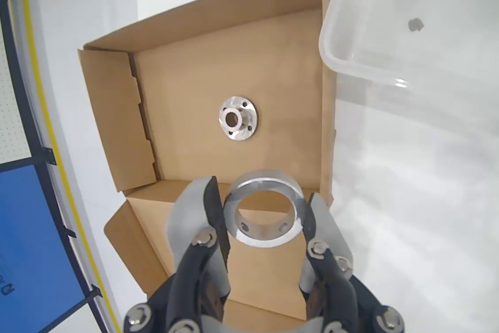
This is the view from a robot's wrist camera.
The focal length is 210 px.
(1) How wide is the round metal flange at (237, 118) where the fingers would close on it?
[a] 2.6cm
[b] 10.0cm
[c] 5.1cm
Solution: [c]
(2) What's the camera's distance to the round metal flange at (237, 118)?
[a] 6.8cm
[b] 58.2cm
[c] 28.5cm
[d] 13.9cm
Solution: [c]
